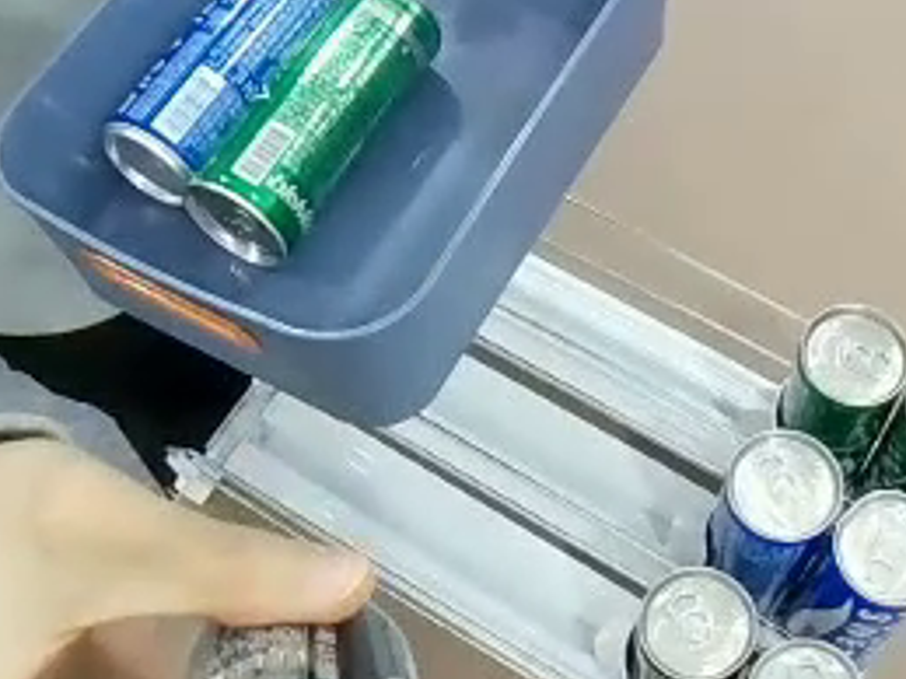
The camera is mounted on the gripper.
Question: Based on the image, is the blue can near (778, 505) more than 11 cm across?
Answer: No.

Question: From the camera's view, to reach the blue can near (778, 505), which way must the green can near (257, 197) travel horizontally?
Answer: right

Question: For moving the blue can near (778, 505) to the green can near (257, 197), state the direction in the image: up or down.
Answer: up

